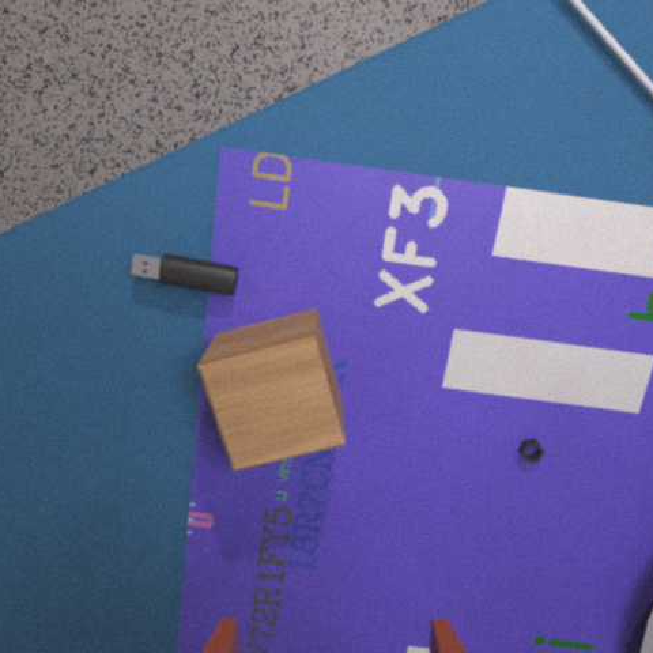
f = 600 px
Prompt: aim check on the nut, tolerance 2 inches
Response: nope

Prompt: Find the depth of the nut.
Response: around 11 inches

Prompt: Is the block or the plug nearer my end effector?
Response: the block

